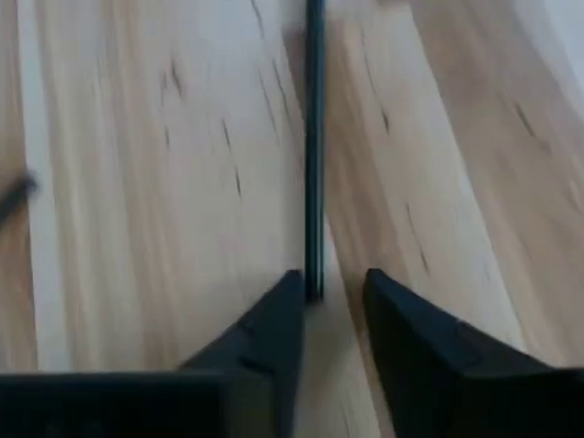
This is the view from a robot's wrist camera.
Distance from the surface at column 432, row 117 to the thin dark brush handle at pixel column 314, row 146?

3.8 centimetres

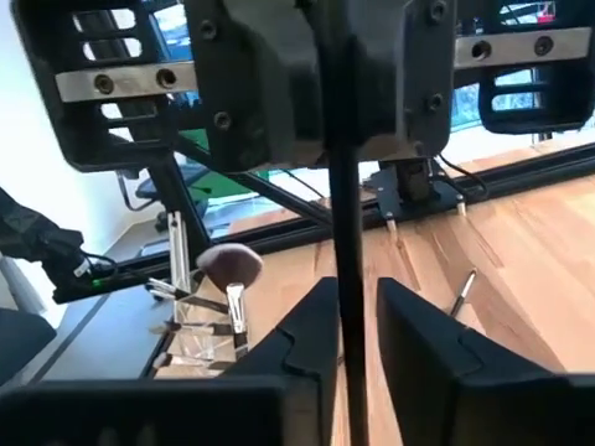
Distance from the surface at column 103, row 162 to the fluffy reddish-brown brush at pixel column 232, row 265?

24.0 centimetres

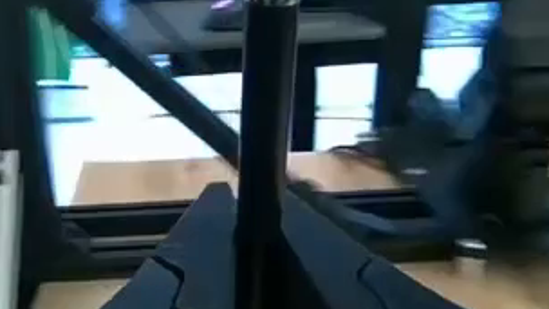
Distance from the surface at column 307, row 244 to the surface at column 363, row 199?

40.2 centimetres

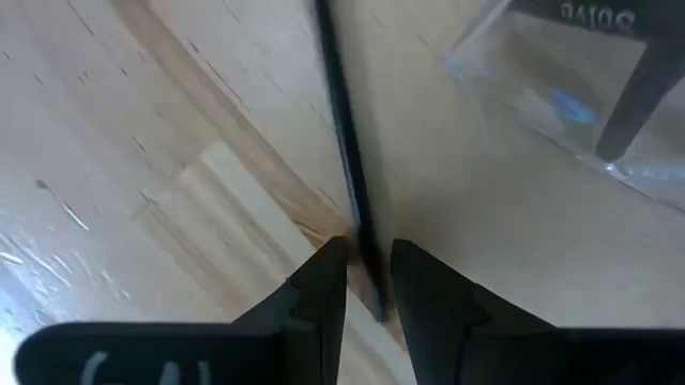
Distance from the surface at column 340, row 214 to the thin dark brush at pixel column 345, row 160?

1.6 centimetres

